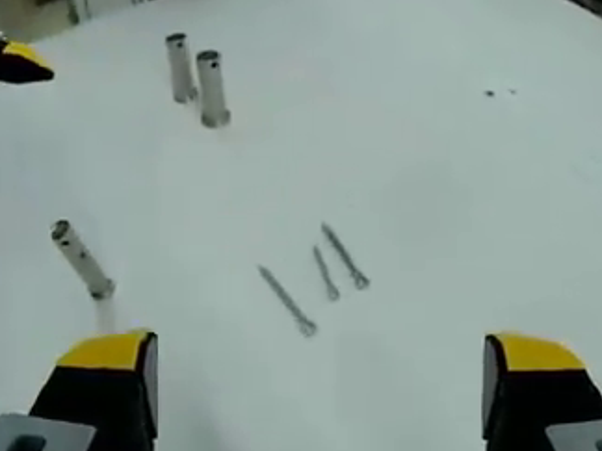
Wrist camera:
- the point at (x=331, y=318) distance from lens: 22.3 cm.
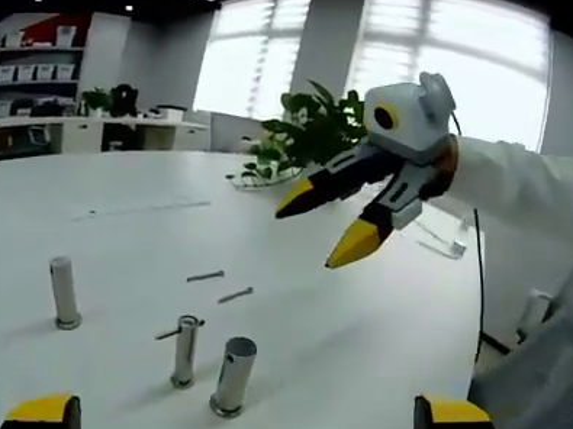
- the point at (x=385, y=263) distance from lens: 58.3 cm.
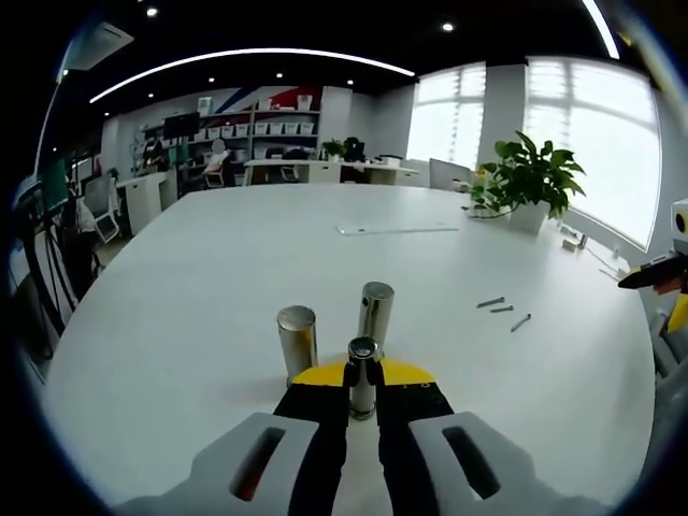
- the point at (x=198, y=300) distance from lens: 19.1 cm.
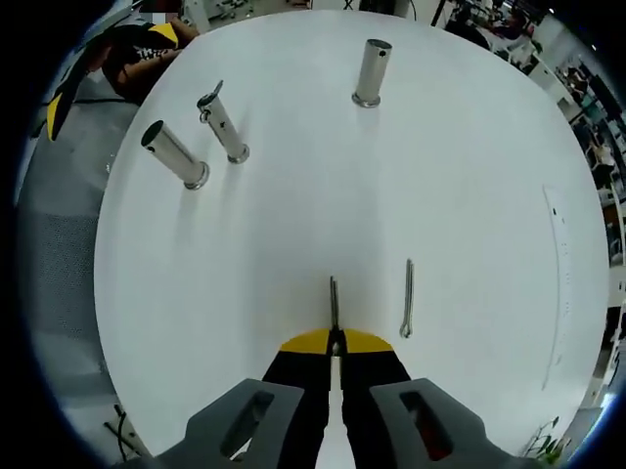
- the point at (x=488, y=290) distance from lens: 12.8 cm.
